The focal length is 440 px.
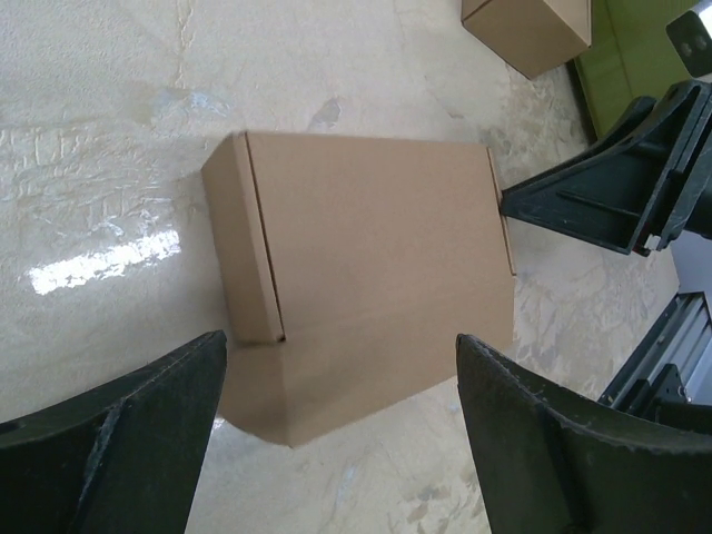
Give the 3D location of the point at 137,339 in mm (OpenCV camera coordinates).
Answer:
(-102, 31, 195)

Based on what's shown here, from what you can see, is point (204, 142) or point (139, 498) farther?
point (204, 142)

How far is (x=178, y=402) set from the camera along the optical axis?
0.355ft

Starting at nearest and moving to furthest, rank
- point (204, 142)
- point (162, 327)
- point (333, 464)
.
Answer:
point (162, 327)
point (204, 142)
point (333, 464)

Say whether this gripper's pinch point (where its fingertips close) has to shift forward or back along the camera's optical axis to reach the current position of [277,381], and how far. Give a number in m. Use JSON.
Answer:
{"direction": "forward", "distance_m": 0.037}

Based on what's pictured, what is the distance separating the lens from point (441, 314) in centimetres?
24.1

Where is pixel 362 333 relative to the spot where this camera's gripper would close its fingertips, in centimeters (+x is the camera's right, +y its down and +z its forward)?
(0.8, 0.5, 5.9)

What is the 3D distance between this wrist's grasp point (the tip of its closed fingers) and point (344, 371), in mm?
56

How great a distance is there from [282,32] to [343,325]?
187 mm

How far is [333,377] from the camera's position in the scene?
19.7 centimetres

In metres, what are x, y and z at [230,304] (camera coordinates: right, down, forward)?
(-0.066, 0.017, 0.216)

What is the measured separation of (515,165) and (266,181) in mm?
293

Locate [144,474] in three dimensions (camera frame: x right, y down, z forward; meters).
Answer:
(-0.047, 0.043, 0.091)

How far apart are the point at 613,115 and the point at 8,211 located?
52.9 cm

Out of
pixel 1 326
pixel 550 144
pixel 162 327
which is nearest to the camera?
pixel 1 326

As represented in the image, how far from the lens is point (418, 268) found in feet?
0.765

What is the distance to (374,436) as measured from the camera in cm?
26.8

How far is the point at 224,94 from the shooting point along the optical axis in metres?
0.236

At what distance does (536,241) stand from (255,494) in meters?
0.323

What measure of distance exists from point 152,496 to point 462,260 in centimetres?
20.0

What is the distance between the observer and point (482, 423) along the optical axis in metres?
0.115

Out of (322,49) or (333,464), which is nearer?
(333,464)

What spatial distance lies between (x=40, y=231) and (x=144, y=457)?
13.5 centimetres

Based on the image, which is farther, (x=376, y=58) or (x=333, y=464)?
(x=376, y=58)

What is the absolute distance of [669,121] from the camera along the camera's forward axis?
0.243m

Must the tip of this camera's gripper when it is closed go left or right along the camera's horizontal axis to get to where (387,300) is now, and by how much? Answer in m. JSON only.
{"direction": "right", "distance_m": 0.020}

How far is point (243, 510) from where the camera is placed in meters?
0.214
